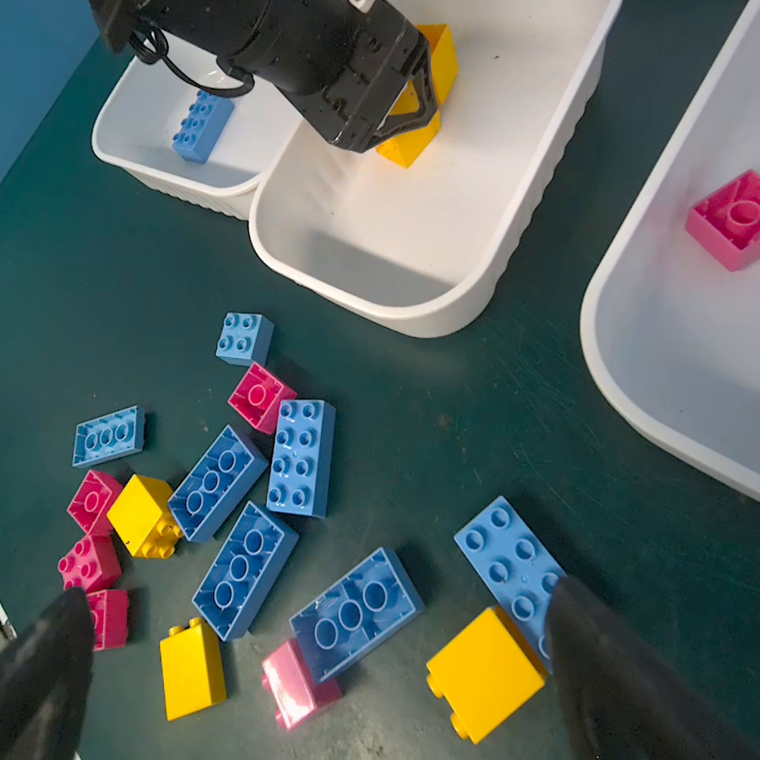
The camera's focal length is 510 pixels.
Who's closer to the camera, the pink lego seen at column 749, row 217 or the yellow brick seen at column 487, row 672?

the yellow brick

Along the viewing direction, how far away is the pink brick seen at column 90, row 566? (Unit: centimetres) Roughly is fine.

34 centimeters

Would the yellow brick seen at column 487, row 672 go between two walls 2 centimeters apart? Reply YES or NO.

NO

